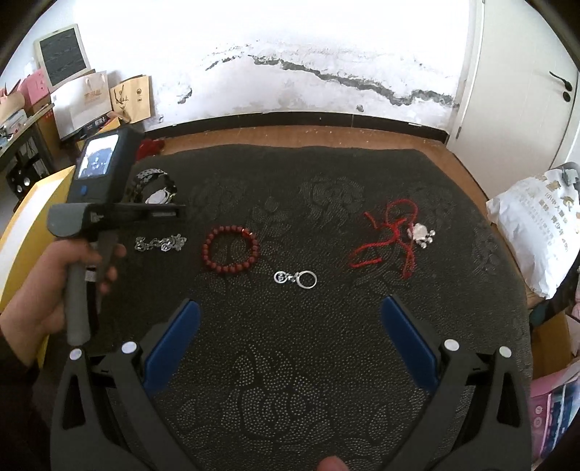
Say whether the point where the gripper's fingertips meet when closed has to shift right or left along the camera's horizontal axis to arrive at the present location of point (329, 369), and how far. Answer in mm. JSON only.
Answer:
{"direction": "right", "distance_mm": 31}

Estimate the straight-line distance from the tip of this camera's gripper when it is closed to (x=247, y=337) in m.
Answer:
0.08

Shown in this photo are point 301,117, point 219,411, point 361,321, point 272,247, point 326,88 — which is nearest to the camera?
point 219,411

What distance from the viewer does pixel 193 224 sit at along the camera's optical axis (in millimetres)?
265

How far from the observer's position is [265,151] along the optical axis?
1.206 feet

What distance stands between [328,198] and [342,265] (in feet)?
0.34

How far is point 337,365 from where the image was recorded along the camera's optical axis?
16.3 cm

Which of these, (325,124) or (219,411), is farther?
(325,124)

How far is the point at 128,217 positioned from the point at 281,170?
0.23 meters

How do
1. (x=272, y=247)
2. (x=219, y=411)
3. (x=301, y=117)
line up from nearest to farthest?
(x=219, y=411)
(x=272, y=247)
(x=301, y=117)

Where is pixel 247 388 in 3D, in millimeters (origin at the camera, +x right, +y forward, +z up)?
(-37, 151, -126)

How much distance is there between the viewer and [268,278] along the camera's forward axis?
218mm

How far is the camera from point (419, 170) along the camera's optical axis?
33.8 cm

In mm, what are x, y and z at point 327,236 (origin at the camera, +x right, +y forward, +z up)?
(41, 249, 1)

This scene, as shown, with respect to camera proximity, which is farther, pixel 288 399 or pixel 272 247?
pixel 272 247

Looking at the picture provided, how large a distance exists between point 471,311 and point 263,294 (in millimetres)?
233

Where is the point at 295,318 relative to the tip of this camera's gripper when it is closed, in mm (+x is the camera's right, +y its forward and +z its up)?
(3, 63, -36)

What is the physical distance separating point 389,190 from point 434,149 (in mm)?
1447

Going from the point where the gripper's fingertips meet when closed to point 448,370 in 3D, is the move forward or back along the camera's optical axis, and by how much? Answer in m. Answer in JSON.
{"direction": "back", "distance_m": 0.080}

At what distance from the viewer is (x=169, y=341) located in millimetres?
74

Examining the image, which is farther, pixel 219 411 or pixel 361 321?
pixel 361 321

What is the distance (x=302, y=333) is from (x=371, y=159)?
30.6cm

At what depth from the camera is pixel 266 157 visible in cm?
35.5

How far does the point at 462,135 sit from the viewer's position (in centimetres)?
111.1

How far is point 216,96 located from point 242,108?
20.4 cm

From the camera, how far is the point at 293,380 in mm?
156

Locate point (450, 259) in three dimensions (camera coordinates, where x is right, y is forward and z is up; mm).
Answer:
(196, 222, -27)
